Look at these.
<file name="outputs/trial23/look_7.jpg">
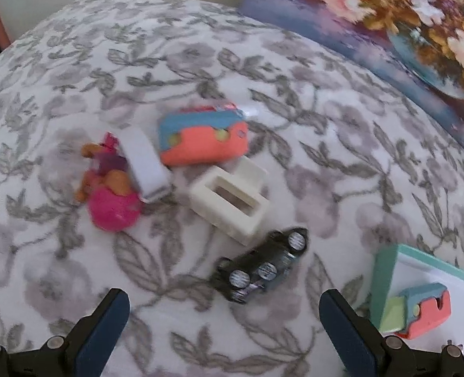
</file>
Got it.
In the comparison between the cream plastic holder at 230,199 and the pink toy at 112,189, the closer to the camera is the pink toy.
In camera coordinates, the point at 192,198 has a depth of 0.162 metres.
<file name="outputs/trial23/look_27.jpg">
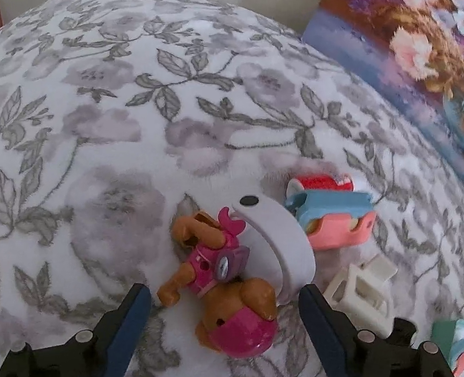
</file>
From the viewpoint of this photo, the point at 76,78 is 0.181 metres away.
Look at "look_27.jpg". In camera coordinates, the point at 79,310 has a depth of 0.104 metres.
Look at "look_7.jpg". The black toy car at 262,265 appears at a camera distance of 0.141 metres.
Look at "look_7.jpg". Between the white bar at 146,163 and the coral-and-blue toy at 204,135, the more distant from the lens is the coral-and-blue toy.
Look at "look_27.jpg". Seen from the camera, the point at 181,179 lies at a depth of 0.156 metres.
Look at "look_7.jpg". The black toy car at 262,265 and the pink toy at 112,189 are 0.108 metres apart.
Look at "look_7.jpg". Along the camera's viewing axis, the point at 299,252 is 0.148 metres out.
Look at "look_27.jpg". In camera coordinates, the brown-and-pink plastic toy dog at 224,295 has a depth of 0.103 metres.
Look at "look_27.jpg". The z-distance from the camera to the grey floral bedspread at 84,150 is 0.149 metres.
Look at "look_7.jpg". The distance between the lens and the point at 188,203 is 0.186 metres.
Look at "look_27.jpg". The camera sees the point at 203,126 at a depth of 0.183 metres.
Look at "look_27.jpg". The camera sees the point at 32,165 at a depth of 0.134 metres.
